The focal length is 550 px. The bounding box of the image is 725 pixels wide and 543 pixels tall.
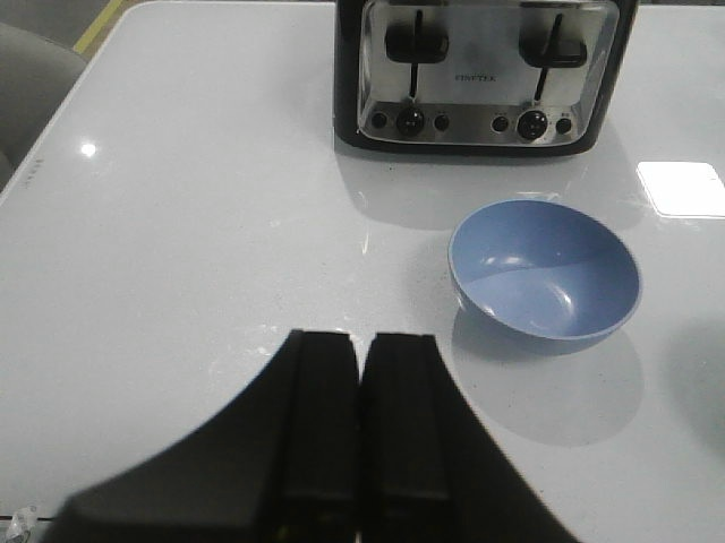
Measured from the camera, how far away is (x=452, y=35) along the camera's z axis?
1.559ft

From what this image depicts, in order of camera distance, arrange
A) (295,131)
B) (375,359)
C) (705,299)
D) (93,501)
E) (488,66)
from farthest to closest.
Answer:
(295,131) > (488,66) > (705,299) > (375,359) > (93,501)

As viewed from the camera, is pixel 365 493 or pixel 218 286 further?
pixel 218 286

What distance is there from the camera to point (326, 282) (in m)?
0.456

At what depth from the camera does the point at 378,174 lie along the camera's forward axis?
0.551m

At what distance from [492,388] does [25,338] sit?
0.345 m

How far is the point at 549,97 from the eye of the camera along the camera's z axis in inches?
20.21

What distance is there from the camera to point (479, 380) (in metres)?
0.397

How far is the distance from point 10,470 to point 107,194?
0.856 ft

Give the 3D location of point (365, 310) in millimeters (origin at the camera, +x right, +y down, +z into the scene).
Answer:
(2, 51, 437)

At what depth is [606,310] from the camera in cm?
39.8

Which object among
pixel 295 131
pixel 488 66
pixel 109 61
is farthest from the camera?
pixel 109 61

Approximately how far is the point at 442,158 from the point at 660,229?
0.694 feet

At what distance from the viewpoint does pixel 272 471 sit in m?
0.071

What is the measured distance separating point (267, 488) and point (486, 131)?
0.503 metres

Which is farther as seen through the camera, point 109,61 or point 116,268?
point 109,61

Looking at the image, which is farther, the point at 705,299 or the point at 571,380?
the point at 705,299

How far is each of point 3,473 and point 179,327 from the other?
13.9 centimetres

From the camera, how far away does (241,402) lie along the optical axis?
0.286 feet

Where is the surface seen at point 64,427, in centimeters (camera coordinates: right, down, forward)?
(-19.8, 12.0, 37.1)

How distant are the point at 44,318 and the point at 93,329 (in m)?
0.042

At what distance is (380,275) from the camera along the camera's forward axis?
0.463m

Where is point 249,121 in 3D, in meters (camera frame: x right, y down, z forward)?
(-0.125, -0.137, 0.611)
